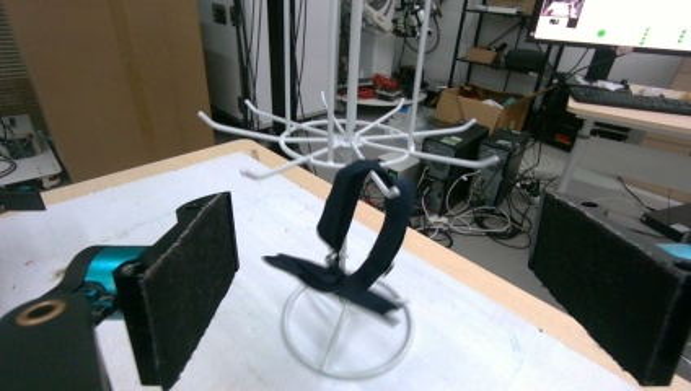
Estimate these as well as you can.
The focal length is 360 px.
- the black strap at [359, 237] distance from lens: 494 mm
- distance from the black strap at [359, 237] to point [450, 266]: 130 mm
- less depth (point [450, 266] vs point [642, 334]): Point [642, 334]
- range to point [395, 67]: 3287 mm
- point [194, 294] → point [198, 33] length: 2111 mm
